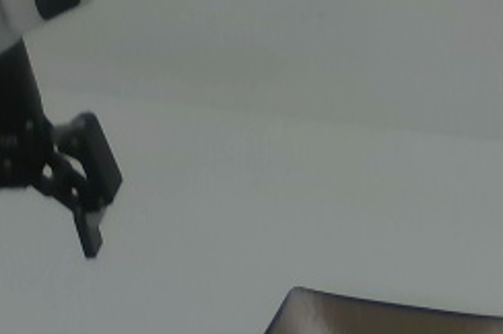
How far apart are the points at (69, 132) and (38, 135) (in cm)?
2.0
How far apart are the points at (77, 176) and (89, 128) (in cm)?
4.5
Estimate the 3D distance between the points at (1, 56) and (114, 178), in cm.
11.6
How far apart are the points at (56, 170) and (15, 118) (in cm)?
6.7
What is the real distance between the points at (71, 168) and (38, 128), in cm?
4.7
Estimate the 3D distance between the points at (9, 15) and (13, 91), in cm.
5.2
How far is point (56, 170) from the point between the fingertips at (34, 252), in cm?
7.1
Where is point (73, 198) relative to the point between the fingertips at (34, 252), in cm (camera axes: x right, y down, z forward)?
3.4, -3.9, -5.0
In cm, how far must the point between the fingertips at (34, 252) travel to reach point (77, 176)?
7.4
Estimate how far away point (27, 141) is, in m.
0.821
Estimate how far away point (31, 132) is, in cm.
81.7
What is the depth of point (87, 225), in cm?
85.7
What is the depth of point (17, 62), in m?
0.794
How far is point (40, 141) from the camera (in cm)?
82.0
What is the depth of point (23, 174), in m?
0.829
